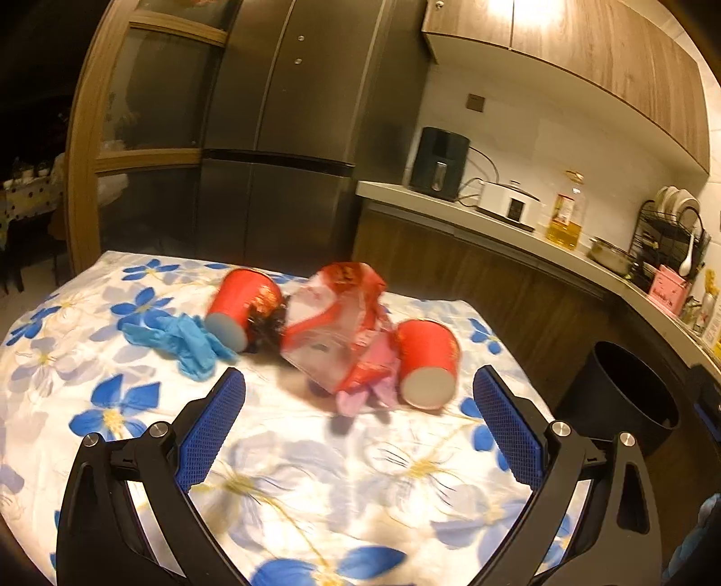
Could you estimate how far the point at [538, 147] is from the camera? about 1.000 meters
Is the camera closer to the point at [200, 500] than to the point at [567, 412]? yes
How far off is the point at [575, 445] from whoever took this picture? about 0.052 meters
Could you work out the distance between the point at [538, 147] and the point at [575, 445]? about 1.459 meters
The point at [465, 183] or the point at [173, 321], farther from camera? the point at [465, 183]
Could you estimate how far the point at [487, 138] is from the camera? about 1.091 meters
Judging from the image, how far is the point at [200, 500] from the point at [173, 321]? about 0.169 meters
